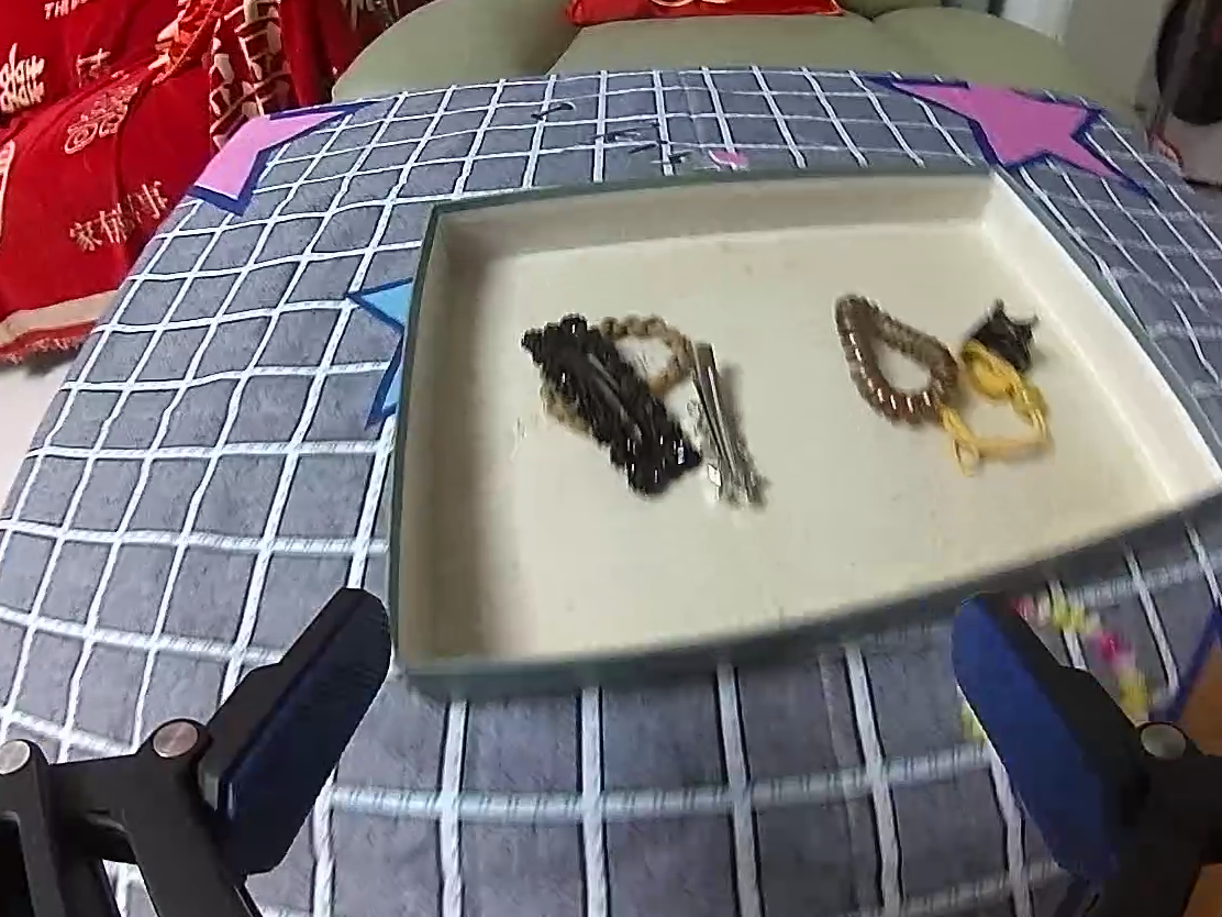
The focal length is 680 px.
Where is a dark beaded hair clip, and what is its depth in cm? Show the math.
Pixel: (574, 355)
Endpoints: (583, 422), (641, 376)
Span in pixels = √((641 - 583)² + (422 - 376)²) = 74 px
True span ≈ 2.7 cm
Distance = focal length × true span / span in pixels = 680 × 2.7 / 74 = 24.8 cm
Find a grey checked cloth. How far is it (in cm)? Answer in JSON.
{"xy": [732, 866], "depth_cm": 14.9}
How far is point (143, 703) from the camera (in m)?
0.16
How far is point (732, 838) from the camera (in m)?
0.15
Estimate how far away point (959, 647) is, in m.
0.10
